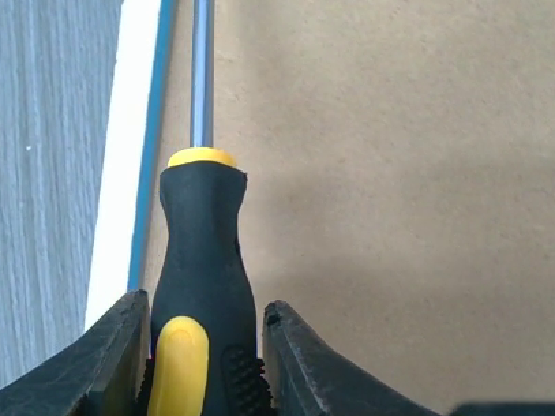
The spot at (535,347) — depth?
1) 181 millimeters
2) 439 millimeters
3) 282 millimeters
1
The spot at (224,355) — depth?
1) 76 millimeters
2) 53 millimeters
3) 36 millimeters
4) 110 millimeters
4
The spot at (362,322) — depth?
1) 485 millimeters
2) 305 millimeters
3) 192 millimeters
3
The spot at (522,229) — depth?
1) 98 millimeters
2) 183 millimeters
2
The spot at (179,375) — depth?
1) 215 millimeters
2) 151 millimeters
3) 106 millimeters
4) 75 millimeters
3
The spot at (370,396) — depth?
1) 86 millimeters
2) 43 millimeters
1
